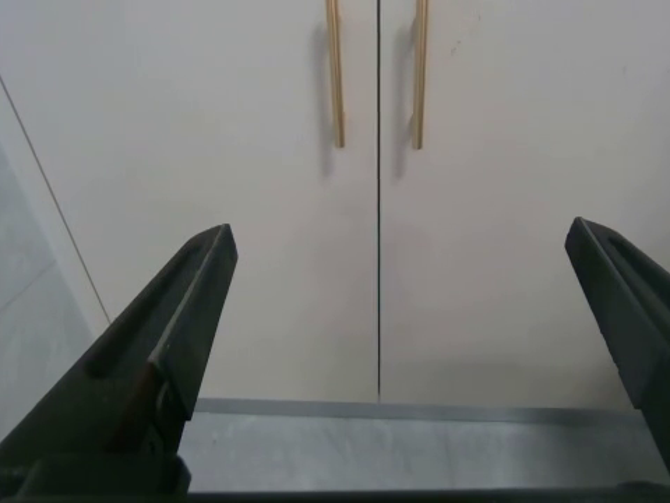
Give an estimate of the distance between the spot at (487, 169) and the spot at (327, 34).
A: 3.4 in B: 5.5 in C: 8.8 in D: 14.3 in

C: 8.8 in

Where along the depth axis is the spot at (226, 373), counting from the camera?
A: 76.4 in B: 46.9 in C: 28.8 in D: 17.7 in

C: 28.8 in

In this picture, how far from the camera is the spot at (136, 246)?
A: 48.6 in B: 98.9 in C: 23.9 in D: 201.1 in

C: 23.9 in

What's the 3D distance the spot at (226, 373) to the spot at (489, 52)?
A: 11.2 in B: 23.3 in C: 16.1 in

B: 23.3 in

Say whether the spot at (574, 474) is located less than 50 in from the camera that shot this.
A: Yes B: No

A: Yes

